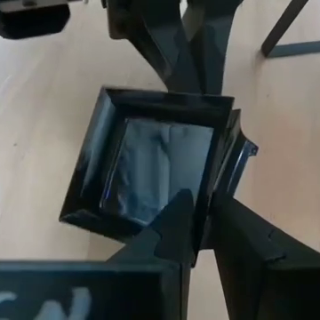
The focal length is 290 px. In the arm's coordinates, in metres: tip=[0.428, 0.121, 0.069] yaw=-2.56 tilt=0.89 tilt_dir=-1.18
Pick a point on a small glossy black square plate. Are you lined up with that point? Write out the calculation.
Small glossy black square plate: pixel (148, 169)
Spot straight below the gripper: (201, 210)
Gap right in the image ≈ -0.020 m
Gap up in the image ≈ 0.017 m
Image right, in the arm's axes = (cos(yaw), sin(yaw)) = (cos(-2.56), sin(-2.56)) = (-0.836, -0.549)
Image up, in the arm's axes = (-sin(yaw), cos(yaw)) = (0.549, -0.836)
Move = gap right × image right + gap up × image up = -0.020 × (-0.836, -0.549) + 0.017 × (0.549, -0.836) = (0.026, -0.003) m
Target = tip + move = (0.428, 0.121) + (0.026, -0.003) = (0.454, 0.118) m
Length of the move = √(0.026² + (-0.003)²) = 0.026 m
Lined up (within 0.02 m)? 0.026 ≥ 0.02, so no
